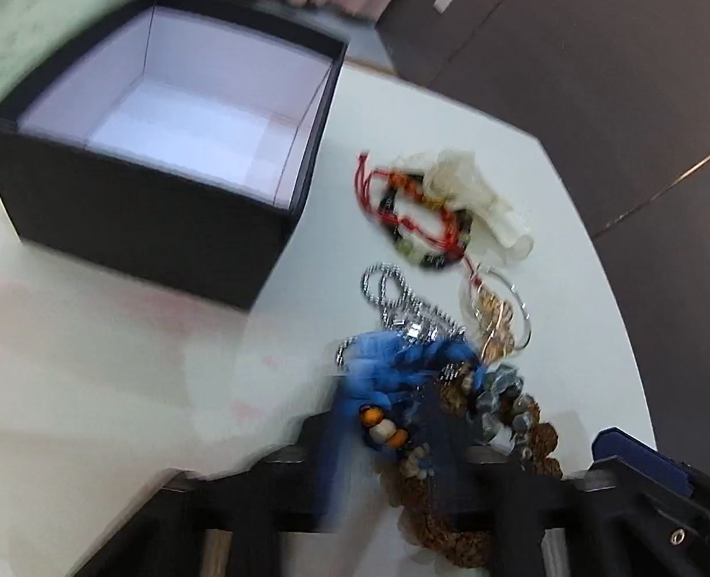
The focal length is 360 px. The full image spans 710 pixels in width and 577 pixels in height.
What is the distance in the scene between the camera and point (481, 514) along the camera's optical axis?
0.200ft

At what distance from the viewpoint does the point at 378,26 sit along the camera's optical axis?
133.4 centimetres

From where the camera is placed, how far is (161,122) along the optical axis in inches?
5.47

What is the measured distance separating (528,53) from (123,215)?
96.6 centimetres

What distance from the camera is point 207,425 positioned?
0.10 meters

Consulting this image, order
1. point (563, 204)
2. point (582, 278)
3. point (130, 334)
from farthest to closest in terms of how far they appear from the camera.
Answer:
point (563, 204) → point (582, 278) → point (130, 334)

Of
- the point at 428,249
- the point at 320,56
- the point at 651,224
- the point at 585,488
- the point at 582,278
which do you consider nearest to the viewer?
the point at 585,488

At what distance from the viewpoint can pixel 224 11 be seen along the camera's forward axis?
12.1cm

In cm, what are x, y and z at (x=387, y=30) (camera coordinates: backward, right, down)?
(-126.2, 11.8, -113.3)

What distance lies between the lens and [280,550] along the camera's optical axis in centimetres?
5.1

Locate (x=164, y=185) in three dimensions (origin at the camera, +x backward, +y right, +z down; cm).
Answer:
(-7.4, -4.6, -2.4)

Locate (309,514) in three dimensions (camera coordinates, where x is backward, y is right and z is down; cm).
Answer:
(-6.3, -1.0, 4.7)

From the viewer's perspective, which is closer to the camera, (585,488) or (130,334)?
(585,488)

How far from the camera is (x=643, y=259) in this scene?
0.48m

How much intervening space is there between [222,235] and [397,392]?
2.84 inches

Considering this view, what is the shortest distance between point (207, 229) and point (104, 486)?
0.08 meters

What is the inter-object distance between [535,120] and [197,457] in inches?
34.58

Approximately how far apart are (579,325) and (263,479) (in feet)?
0.76

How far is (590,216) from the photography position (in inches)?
23.04

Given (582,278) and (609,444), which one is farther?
(582,278)

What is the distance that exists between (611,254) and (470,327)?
0.57 m

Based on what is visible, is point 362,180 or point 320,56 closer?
point 320,56

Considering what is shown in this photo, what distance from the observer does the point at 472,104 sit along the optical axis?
34.24 inches
